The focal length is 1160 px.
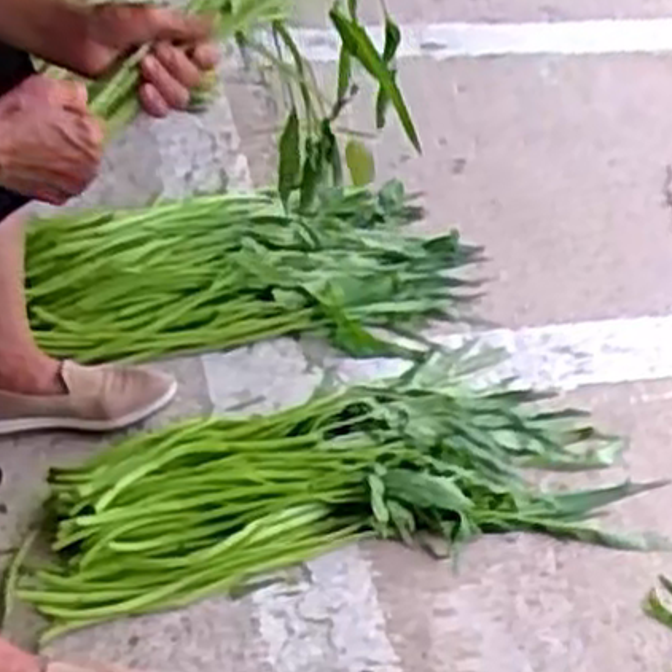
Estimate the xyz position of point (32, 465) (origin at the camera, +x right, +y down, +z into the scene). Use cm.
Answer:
(-32.0, 13.8, 123.2)

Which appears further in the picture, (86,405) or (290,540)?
(86,405)

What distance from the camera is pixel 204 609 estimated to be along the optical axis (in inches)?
40.65

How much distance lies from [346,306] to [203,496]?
14.50 inches

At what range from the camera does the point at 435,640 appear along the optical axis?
99.1 cm

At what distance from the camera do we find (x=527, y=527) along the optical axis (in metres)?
1.099

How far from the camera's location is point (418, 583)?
104.5 cm

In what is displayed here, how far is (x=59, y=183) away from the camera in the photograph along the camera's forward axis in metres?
0.845

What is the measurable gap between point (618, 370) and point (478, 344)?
0.164 metres

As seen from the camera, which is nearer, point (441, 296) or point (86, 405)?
point (86, 405)

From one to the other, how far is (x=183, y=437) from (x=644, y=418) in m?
0.489

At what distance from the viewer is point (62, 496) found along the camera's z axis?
114.3 centimetres

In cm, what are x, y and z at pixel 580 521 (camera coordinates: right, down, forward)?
(23.7, 17.9, 110.4)

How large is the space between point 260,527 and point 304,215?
526 millimetres

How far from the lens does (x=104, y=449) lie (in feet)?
3.942

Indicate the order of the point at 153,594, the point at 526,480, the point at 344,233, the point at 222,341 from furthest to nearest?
1. the point at 344,233
2. the point at 222,341
3. the point at 526,480
4. the point at 153,594

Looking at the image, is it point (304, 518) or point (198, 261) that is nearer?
point (304, 518)

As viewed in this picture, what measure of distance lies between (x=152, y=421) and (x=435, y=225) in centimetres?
55.3

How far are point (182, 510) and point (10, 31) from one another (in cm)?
44.2

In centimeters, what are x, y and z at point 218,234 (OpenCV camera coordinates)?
(-14.1, -11.9, 143.5)

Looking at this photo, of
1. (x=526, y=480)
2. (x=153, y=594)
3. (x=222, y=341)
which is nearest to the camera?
(x=153, y=594)

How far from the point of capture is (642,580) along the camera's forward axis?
3.418 feet

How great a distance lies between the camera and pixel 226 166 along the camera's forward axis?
177.3 cm
